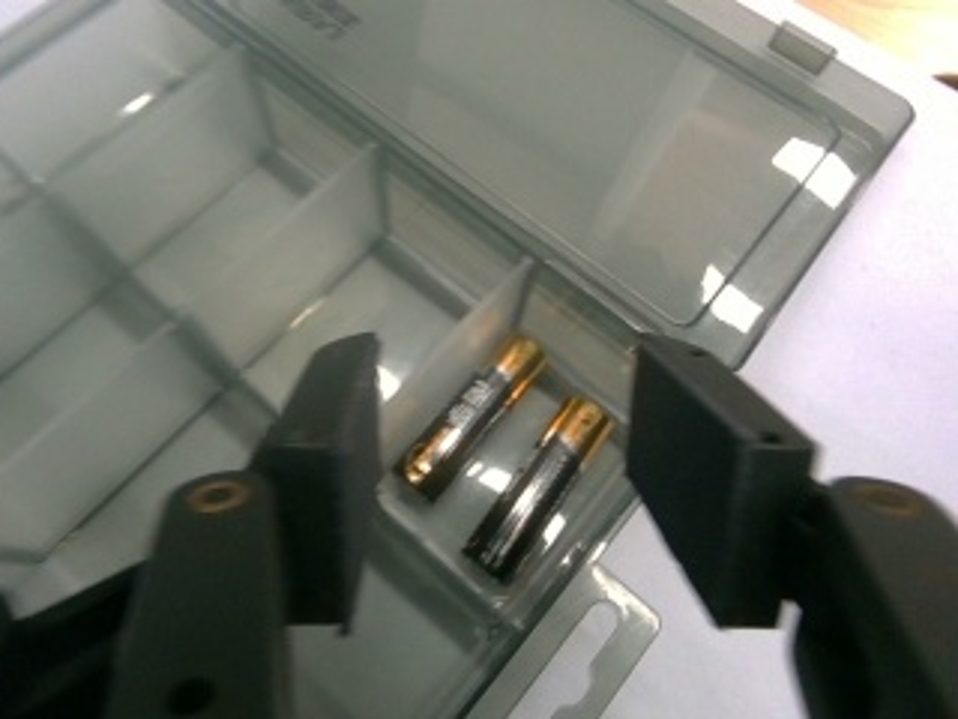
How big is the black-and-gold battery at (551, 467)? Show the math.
Physical size ≈ 4.9 cm
Opposite edges: (484, 569), (594, 405)
Apparent size = sqrt((594 - 484)^2 + (569 - 405)^2) = 197 px
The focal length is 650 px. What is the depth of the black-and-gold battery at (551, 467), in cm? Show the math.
Depth = focal length * physical size / apparent size = 650 * 4.9 / 197 = 16.2 cm
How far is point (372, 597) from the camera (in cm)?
16.0
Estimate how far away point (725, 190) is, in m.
0.204
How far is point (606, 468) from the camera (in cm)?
16.3
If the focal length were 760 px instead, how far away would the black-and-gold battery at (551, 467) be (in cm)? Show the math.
Depth = focal length * physical size / apparent size = 760 * 4.9 / 197 = 18.9 cm
